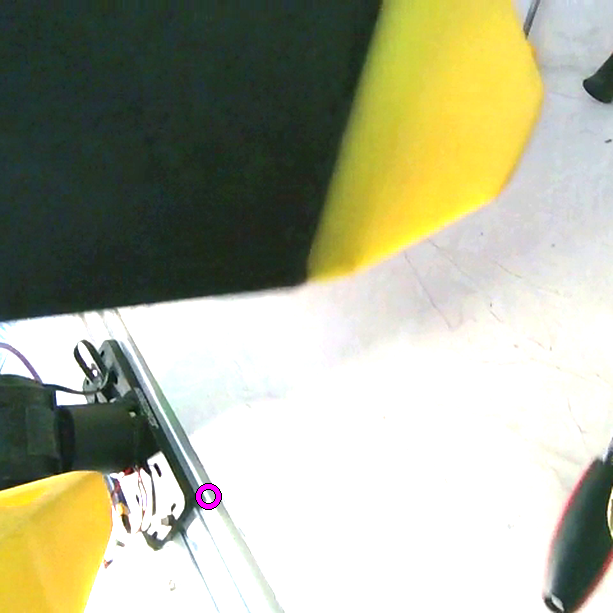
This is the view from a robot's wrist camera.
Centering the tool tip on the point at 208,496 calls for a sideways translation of 11 centimetres left.
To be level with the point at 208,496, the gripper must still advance 21 centimetres.
